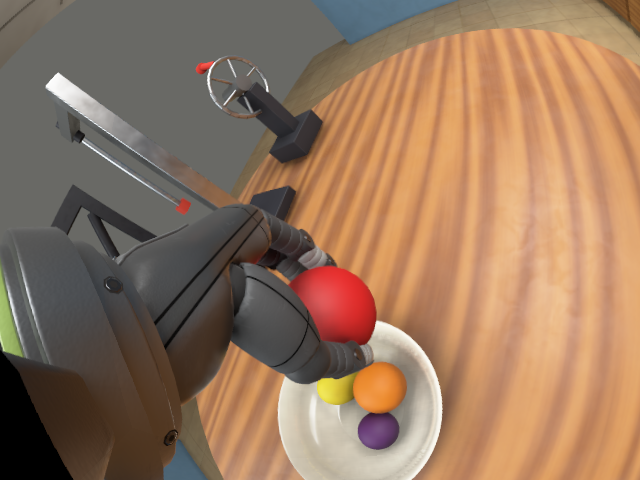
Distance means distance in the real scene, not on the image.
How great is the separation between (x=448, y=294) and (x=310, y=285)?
215mm

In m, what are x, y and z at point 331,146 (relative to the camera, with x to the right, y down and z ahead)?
(0.026, -0.208, 0.594)

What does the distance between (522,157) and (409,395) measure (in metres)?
0.317

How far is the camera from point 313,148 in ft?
2.115

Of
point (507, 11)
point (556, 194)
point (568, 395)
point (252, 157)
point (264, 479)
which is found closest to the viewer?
point (568, 395)

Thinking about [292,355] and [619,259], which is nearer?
[292,355]

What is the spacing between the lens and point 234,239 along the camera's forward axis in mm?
86

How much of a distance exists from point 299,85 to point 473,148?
3.982m

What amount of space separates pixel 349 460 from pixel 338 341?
226 mm

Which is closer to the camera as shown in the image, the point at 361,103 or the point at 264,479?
the point at 264,479

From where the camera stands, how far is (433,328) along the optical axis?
0.273 m

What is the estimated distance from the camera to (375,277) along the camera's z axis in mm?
357

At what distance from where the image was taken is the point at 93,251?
4.2 centimetres

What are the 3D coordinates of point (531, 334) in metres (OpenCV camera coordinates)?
(0.200, 0.089, 0.199)

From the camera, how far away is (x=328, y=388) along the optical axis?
10.20 inches

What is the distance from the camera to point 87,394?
0.071 feet

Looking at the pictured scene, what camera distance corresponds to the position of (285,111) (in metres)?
0.612

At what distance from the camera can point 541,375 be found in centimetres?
17.4

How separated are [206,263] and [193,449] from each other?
2.257m

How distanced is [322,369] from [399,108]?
540 millimetres

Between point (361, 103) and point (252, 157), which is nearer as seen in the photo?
point (361, 103)

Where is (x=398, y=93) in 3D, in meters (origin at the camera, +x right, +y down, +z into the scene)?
(0.170, -0.318, 0.530)

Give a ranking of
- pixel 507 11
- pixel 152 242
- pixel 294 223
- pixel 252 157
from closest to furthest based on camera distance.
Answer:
pixel 152 242 → pixel 294 223 → pixel 507 11 → pixel 252 157
